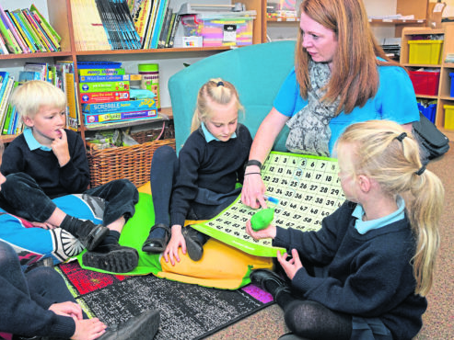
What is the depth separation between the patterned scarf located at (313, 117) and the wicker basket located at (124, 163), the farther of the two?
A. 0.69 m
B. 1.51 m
A. 0.69 m
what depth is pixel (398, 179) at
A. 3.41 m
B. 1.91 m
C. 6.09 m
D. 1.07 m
B. 1.91 m
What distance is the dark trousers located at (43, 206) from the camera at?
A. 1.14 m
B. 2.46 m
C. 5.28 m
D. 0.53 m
B. 2.46 m
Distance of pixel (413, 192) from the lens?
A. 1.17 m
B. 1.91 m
B. 1.91 m
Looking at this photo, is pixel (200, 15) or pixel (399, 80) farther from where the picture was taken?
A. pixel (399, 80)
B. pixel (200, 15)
B. pixel (200, 15)
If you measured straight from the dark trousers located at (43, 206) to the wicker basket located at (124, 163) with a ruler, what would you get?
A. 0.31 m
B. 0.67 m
B. 0.67 m
